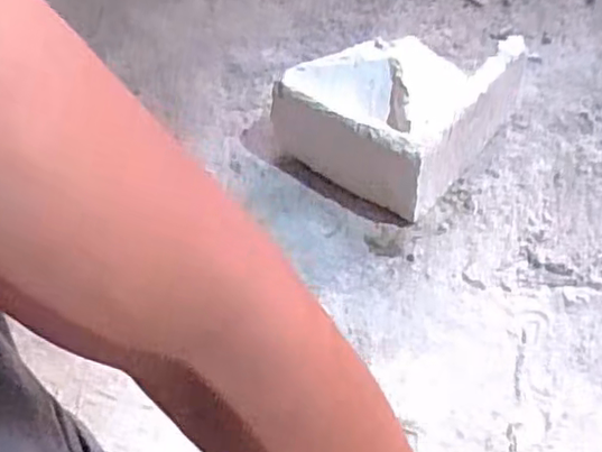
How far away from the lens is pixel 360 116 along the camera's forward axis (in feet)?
2.087

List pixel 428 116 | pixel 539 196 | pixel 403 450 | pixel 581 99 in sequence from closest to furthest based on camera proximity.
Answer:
pixel 403 450 < pixel 428 116 < pixel 539 196 < pixel 581 99

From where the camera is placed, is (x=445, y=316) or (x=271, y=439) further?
(x=445, y=316)

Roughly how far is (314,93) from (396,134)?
0.302 feet

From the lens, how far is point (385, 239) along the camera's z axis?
673 millimetres

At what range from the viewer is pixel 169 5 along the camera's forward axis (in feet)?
3.134

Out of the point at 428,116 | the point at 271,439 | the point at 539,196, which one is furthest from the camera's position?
the point at 539,196

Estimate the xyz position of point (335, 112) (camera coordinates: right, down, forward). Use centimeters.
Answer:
(3.2, -10.6, 64.7)

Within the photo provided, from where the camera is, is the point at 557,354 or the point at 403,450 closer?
the point at 403,450

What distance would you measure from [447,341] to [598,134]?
0.316 meters

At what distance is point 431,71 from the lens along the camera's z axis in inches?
26.82

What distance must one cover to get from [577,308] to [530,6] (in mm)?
448

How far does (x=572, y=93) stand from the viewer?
0.783 metres

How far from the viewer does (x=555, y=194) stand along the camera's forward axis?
0.705 metres

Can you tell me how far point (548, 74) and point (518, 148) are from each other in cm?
12.8

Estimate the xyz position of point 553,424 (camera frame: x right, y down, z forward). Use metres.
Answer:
(0.199, 0.156, 0.556)

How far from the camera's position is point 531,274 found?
25.37 inches

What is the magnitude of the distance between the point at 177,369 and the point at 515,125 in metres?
0.636

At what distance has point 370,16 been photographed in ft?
2.887

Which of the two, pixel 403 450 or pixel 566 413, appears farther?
pixel 566 413

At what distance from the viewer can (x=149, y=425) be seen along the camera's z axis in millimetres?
573

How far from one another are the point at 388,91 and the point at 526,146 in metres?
0.170

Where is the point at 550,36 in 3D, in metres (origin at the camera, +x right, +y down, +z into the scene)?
(0.300, -0.228, 0.836)
